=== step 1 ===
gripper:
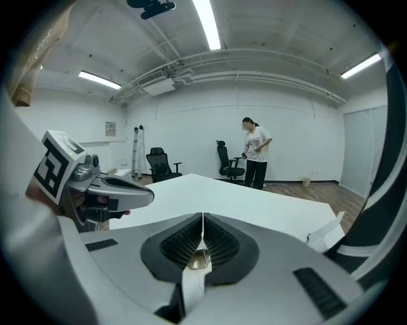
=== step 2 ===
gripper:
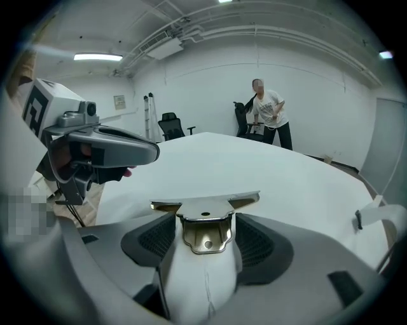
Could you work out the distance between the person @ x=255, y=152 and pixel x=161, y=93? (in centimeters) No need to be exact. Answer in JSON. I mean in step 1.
{"answer_cm": 309}

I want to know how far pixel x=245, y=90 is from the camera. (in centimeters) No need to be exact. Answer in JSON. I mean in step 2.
{"answer_cm": 176}

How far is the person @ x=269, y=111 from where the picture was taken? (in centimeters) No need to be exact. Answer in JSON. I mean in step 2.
{"answer_cm": 137}

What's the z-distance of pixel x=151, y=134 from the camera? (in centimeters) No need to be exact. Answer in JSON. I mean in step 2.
{"answer_cm": 312}

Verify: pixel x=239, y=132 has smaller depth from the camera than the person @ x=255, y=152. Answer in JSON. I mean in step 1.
{"answer": false}

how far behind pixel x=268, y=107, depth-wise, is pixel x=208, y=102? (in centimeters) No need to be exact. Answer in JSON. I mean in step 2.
{"answer_cm": 85}

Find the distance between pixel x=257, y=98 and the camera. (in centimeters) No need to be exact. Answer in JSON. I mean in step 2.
{"answer_cm": 137}

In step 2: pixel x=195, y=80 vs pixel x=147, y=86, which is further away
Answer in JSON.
{"answer": "pixel x=147, y=86"}

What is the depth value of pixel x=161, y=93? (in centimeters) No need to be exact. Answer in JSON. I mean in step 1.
{"answer_cm": 239}

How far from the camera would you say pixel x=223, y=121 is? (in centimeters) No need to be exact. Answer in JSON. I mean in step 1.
{"answer_cm": 240}

